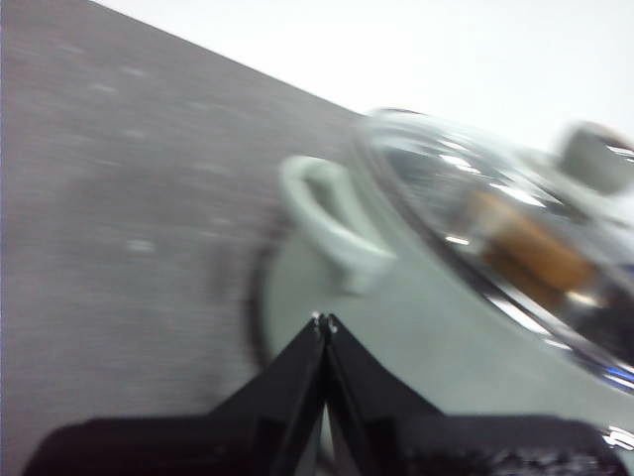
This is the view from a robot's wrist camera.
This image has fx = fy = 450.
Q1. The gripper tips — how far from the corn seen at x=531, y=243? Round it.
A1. 6 in

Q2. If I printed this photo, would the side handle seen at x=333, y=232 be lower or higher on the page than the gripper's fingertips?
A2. higher

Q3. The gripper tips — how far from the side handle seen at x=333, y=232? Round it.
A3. 2 in

